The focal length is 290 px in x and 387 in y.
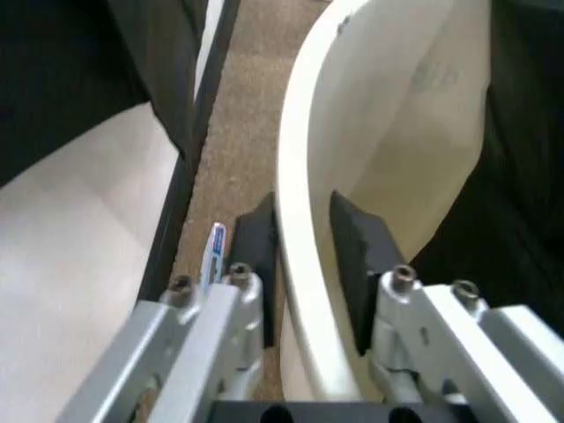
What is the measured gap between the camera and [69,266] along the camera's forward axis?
209mm

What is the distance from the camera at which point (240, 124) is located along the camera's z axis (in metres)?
0.473

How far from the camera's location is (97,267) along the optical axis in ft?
0.790

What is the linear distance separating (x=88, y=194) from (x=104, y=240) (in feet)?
0.124

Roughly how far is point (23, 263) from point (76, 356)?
0.269 feet

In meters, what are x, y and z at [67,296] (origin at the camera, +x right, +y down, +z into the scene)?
(-0.157, 0.046, 0.210)

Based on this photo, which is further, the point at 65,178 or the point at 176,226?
the point at 176,226

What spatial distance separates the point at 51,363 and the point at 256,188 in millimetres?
288

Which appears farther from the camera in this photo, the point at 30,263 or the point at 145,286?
the point at 145,286

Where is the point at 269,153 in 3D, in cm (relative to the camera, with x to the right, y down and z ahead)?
(-1.8, -7.2, 46.4)

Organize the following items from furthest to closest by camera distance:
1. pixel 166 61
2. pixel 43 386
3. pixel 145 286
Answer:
1. pixel 145 286
2. pixel 43 386
3. pixel 166 61

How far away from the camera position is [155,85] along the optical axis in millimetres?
139

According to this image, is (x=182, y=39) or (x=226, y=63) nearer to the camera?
(x=182, y=39)

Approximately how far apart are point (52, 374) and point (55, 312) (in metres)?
0.034

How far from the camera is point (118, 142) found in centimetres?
25.3

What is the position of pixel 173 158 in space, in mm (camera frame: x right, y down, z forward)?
(-139, -54, 371)

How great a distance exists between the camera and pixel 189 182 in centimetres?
41.3

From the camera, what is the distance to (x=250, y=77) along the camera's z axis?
51.7 centimetres

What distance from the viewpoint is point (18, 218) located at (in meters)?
0.168

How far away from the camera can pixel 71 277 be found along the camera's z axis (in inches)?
8.35

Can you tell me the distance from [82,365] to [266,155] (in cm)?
31.4

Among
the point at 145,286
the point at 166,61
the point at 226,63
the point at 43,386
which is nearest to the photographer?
the point at 166,61

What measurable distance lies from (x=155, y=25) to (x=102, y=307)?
0.200 meters
